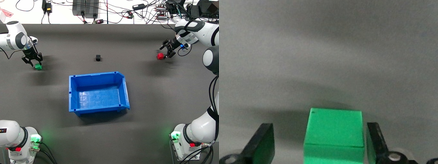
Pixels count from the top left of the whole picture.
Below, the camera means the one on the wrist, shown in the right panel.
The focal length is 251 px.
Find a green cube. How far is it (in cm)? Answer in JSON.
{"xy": [333, 157], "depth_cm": 13.5}
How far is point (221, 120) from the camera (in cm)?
17.0
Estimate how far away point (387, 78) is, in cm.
15.4
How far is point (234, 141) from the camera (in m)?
0.177
